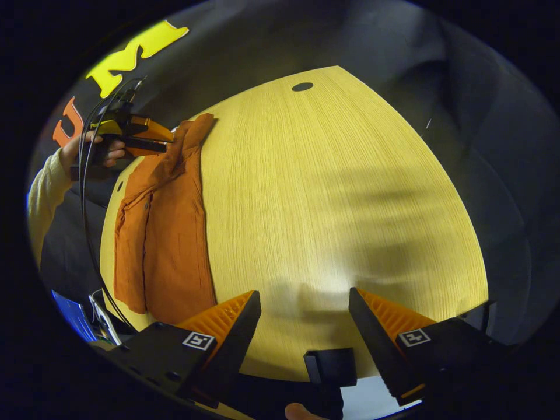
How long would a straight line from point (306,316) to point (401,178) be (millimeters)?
226 mm

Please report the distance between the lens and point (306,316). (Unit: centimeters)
18.2 cm

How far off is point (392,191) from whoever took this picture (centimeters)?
19.9 cm

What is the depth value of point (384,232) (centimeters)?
18.5 cm

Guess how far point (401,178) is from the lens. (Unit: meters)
0.200 m

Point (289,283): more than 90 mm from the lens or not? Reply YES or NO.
YES

